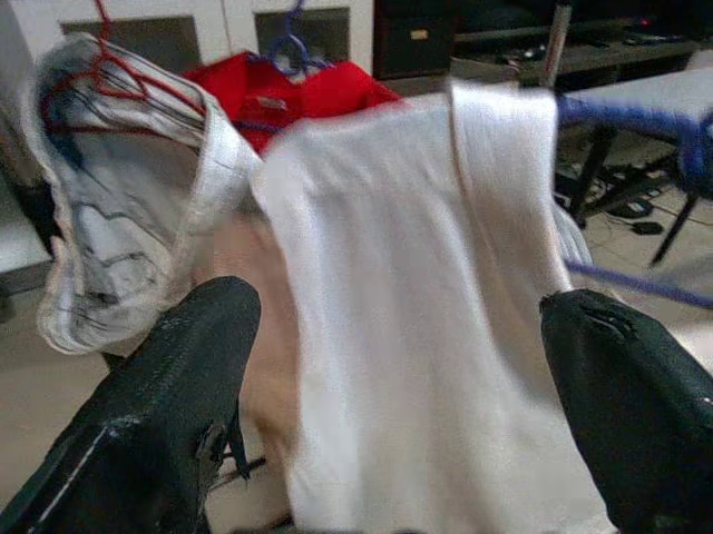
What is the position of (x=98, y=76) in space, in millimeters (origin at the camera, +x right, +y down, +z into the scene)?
(-238, -173, 405)

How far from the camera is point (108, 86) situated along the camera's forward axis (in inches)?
15.98

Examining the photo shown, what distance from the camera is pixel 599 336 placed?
0.256 ft

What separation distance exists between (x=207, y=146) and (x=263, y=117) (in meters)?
0.18

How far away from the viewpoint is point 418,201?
0.634 ft

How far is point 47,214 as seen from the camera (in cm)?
40.3

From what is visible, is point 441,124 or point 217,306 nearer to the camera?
point 217,306

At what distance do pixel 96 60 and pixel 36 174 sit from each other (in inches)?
4.49

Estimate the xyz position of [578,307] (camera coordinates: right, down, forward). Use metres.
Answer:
(0.042, 0.008, 0.087)

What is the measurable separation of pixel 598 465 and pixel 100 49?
1.555ft

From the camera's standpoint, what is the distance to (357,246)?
0.22 metres

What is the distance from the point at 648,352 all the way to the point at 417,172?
0.13m

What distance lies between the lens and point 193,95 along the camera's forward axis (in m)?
0.36

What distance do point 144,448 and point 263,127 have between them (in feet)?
1.50

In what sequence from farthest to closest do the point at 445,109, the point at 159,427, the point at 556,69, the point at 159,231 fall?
the point at 556,69, the point at 159,231, the point at 445,109, the point at 159,427

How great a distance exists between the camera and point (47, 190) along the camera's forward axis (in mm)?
399

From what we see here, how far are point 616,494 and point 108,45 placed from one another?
47.6 cm

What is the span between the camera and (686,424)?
0.06 meters

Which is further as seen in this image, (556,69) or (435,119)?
(556,69)

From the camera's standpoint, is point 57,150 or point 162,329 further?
point 57,150

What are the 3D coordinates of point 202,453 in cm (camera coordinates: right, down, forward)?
(-2.5, 3.0, 7.2)

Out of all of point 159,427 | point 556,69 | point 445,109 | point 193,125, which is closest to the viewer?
point 159,427

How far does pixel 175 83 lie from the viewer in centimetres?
36.5
